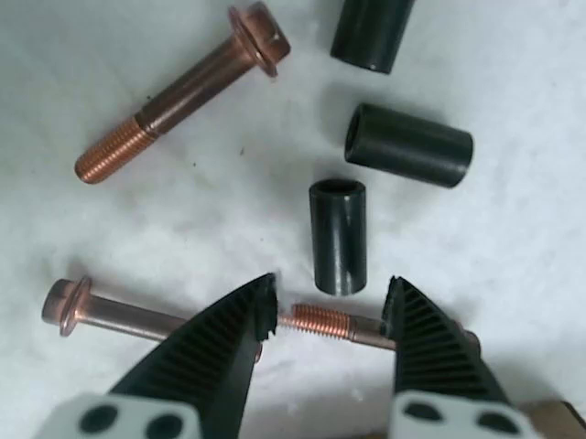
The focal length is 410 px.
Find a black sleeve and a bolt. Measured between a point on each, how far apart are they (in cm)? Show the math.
Black sleeve: at (338, 236), depth ≈ 12.7 cm
Bolt: at (315, 321), depth ≈ 14.7 cm
Difference across the image ≈ 3.2 cm
Depth difference = 14.7 − 12.7 = 2.0 cm
Total distance = √(difference across the image² + depth difference²) = √(3.2² + 2.0²) = 3.8 cm
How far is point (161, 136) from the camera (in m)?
0.130
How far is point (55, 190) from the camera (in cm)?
13.6
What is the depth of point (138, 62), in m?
0.121
